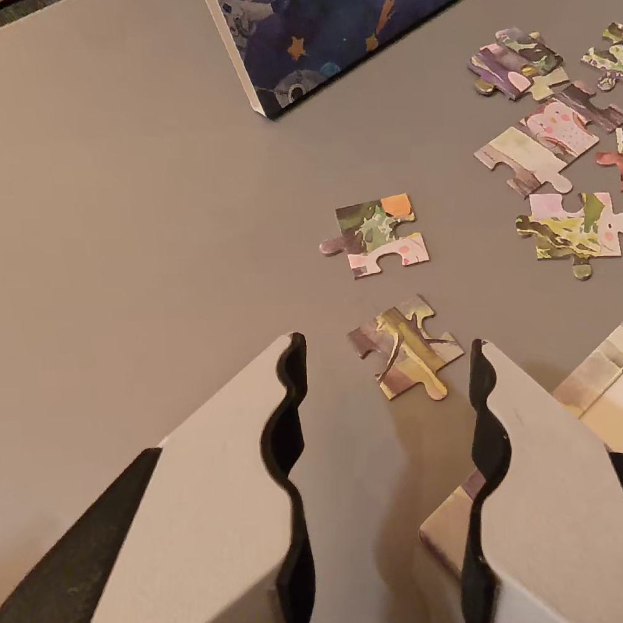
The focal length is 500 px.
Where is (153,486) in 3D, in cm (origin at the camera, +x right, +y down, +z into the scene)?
(-2.6, 3.0, 8.7)

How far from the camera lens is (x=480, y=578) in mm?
131

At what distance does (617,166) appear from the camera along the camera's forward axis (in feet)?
0.70

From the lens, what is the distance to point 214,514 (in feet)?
0.26

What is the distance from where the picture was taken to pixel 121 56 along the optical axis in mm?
285

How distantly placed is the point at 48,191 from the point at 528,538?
245 millimetres

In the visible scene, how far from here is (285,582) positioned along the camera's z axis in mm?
66

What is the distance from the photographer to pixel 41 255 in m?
0.23

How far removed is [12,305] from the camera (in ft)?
0.73

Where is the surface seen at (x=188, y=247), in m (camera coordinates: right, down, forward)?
(-0.047, -0.023, 0.225)

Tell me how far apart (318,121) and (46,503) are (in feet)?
0.62

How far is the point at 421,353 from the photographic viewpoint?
0.18m

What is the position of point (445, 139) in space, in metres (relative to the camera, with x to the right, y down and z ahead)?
(0.063, -0.074, 0.233)

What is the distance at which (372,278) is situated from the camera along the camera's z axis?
205 millimetres
